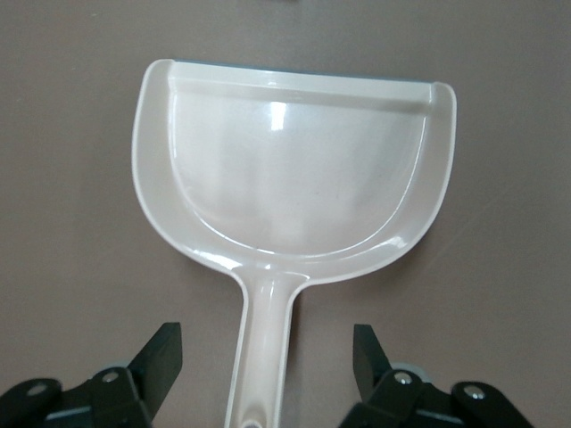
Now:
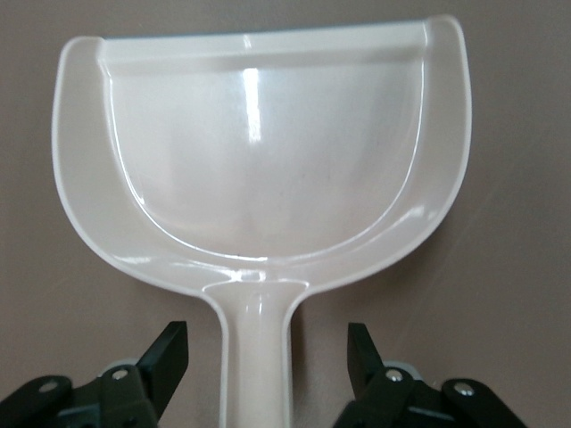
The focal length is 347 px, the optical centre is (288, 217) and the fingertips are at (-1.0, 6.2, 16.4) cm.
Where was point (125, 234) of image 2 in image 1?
[175, 217]
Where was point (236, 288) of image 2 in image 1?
[256, 272]
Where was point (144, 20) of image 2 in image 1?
[208, 50]
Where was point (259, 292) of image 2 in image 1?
[272, 278]
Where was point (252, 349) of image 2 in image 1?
[262, 316]
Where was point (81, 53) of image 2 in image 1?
[159, 72]
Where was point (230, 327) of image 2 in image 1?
[250, 300]
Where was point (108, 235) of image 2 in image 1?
[164, 218]
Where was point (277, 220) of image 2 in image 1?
[292, 224]
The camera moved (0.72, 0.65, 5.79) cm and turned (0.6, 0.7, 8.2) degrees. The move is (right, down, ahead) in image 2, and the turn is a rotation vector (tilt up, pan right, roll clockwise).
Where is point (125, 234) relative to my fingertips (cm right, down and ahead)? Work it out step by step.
Match in image 1: (175, 217)
Lens distortion: small
With the camera's turn undone = (175, 217) rotated by (-0.6, -0.7, -8.2) degrees = (172, 237)
Parallax in x = 172 - 125 = 47 px
Pixels from centre = 172 - 288 = -116 px
Depth = (focal length · move right - pixels from centre · move ahead) / parallax = (347 · 0.72 - (-116) · 5.79) / 47 = (249.84 - (-671.64)) / 47 = 921.48 / 47 = 19.6 cm
Right of the camera = (x - centre x) · depth / focal length = (125 - 288) · 19.6 / 347 = -9.2 cm
Down from the camera = (y - centre y) · depth / focal length = (234 - 217) · 19.6 / 347 = 1.0 cm
From the fingertips = (right, down, depth) - fingertips = (-9.2, 1.0, 19.6) - (-1.0, 6.2, 16.4) = (-8.2, -5.2, 3.2) cm
Between the fingers? no
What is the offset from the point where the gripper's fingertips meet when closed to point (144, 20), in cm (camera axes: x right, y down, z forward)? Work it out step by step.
Match in image 1: (208, 50)
Lens distortion: small
With the camera's turn undone = (208, 50) rotated by (-0.6, -0.7, -8.2) degrees = (181, 67)
Parallax in y = 67 - 20 = 47 px
Pixels from centre = 67 - 217 = -150 px
Depth = (focal length · move down - pixels from centre · move ahead) / parallax = (347 · 0.65 - (-150) · 5.79) / 47 = (225.55 - (-868.5)) / 47 = 1094.05 / 47 = 23.3 cm
Right of the camera = (x - centre x) · depth / focal length = (144 - 288) · 23.3 / 347 = -9.7 cm
Down from the camera = (y - centre y) · depth / focal length = (20 - 217) · 23.3 / 347 = -13.2 cm
From the fingertips = (right, down, depth) - fingertips = (-9.7, -13.2, 23.3) - (-1.0, 6.2, 16.4) = (-8.7, -19.4, 6.9) cm
Between the fingers? no
